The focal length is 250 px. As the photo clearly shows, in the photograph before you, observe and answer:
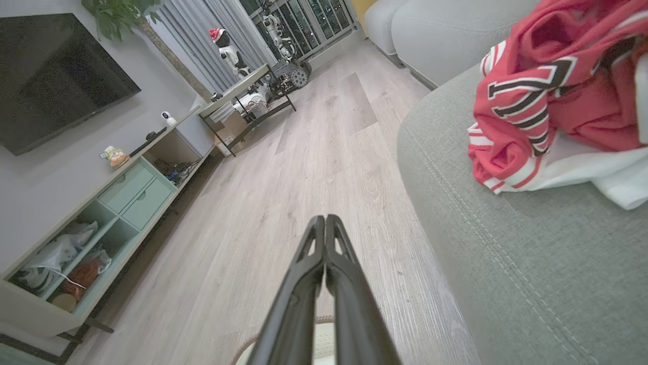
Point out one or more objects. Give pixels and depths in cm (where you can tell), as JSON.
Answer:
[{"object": "table", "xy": [238, 88]}, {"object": "TV", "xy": [51, 71], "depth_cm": 161.3}, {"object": "seat", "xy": [532, 253], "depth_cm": 19.5}, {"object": "low cabinet", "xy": [100, 212], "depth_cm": 139.0}]

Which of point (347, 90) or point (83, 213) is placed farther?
point (347, 90)

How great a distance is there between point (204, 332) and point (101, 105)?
193.0cm

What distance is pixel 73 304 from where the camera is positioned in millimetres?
1181

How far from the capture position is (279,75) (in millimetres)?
3222

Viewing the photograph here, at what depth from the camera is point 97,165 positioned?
172.7cm

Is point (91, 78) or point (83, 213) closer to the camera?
point (83, 213)

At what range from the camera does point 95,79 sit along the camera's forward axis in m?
1.89

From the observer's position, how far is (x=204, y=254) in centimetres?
126.1

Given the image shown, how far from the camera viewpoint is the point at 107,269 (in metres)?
1.34

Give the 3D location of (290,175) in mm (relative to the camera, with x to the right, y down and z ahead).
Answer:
(-182, -44, 1399)

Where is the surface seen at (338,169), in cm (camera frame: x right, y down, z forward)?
(6.6, -6.2, 116.7)

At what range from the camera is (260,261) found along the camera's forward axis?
96.7 cm

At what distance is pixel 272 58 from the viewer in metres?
3.48

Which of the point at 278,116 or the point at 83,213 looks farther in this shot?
the point at 278,116

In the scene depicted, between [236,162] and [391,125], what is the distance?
143.6 centimetres

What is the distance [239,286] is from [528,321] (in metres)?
0.91

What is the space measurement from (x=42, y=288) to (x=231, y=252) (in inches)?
34.85
